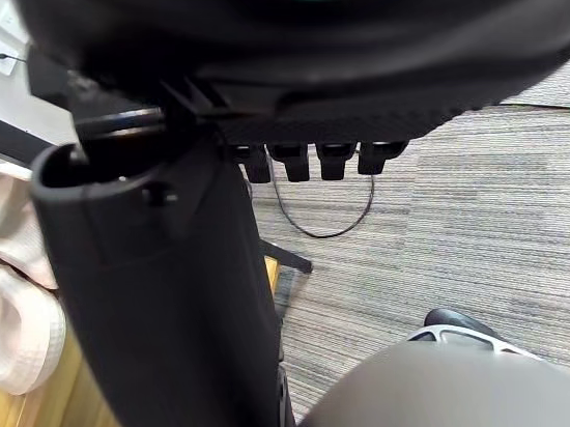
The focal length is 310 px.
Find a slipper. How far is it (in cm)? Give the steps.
Pixel: (11, 320)
Opposite edges: (12, 271), (12, 393)
Size in pixels = 393 - 271 = 122 px
Real size ≈ 10.1 cm
Depth = focal length · real size / size in pixels = 310 · 10.1 / 122 = 25.7 cm
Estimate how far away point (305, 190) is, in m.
0.755
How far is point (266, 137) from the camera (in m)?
0.065
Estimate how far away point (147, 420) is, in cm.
4.9
